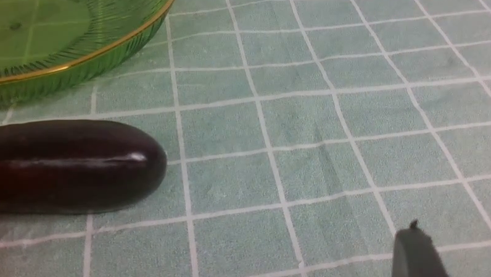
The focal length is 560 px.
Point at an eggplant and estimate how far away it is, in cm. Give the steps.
Position in the image: (60, 167)
Endpoints: (24, 123), (24, 213)
Size in the image = 213 - 123 = 90 px
Actual size: about 4.3 cm
Depth = focal length * actual size / size in the image = 560 * 4.3 / 90 = 26.8 cm
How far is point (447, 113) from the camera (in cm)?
33.8
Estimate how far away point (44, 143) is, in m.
0.262
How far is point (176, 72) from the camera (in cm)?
36.9
